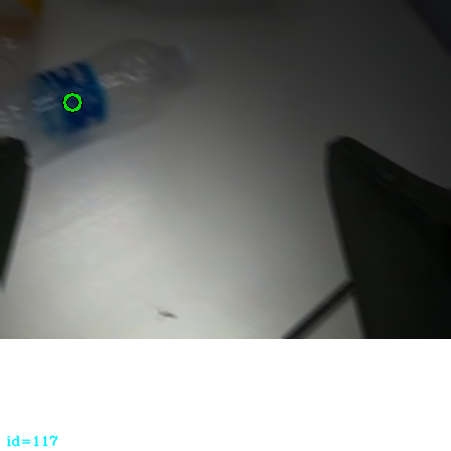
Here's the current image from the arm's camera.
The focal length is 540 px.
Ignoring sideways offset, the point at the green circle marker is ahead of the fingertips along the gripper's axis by 169 millimeters.
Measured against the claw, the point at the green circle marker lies left.
